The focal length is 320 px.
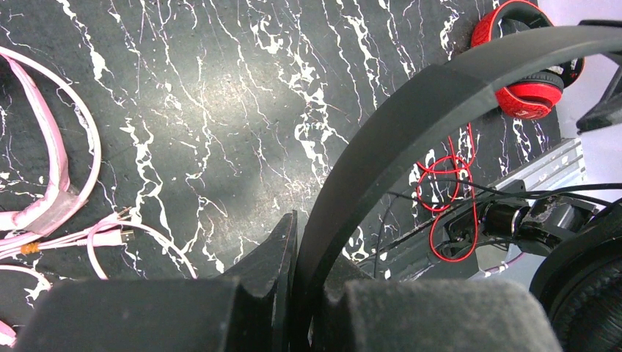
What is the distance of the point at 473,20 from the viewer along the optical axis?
519 millimetres

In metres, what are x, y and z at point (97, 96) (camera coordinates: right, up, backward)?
(-0.214, 0.085, -0.323)

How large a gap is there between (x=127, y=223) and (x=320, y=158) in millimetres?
240

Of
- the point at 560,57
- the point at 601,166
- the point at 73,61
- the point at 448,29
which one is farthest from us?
the point at 601,166

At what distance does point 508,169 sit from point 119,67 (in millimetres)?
631

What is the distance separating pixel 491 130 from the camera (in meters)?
0.553

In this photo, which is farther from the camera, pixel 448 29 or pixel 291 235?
pixel 448 29

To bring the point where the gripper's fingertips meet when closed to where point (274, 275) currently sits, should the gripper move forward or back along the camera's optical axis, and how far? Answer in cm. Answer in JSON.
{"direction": "back", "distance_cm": 7.2}

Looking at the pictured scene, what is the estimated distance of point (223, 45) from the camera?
0.368 meters

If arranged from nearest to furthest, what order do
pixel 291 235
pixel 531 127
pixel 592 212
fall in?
pixel 291 235
pixel 592 212
pixel 531 127

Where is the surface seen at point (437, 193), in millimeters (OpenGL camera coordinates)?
(215, -23, -514)

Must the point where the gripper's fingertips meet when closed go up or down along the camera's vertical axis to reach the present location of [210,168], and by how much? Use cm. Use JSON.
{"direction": "up", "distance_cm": 3.0}

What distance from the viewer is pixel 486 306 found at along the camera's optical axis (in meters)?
0.032

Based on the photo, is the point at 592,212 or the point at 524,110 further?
the point at 524,110

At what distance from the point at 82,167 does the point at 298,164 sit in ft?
0.786

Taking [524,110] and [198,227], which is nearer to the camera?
[198,227]

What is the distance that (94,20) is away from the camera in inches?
12.49

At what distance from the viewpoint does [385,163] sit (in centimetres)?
6.4

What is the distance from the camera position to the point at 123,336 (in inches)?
1.20

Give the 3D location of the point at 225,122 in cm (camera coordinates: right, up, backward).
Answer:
(-9.4, 6.7, -37.5)

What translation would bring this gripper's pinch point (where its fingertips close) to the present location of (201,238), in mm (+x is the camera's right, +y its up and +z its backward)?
(-120, -53, -224)

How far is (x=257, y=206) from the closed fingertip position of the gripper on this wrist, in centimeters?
25.6

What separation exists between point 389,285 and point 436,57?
1.773ft

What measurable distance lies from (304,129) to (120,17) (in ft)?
0.772

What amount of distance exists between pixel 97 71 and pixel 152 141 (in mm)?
86

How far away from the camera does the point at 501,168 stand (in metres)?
0.571

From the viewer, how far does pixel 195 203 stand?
0.368 m
